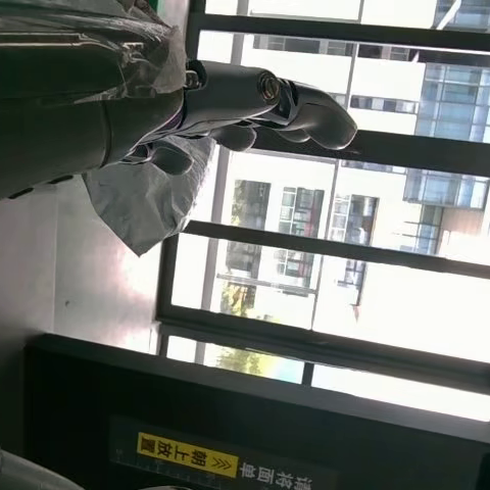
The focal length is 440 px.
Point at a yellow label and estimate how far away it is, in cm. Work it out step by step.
Position in the image: (167, 449)
Edge pixels: (137, 442), (236, 467)
Size in pixels = √((236 - 137)² + (467 - 442)²) = 102 px
True size ≈ 8.2 cm
Depth = focal length × true size / size in pixels = 440 × 8.2 / 102 = 35.4 cm
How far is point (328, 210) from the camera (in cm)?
188.5
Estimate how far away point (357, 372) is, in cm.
193.9
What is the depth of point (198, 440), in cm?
34.3
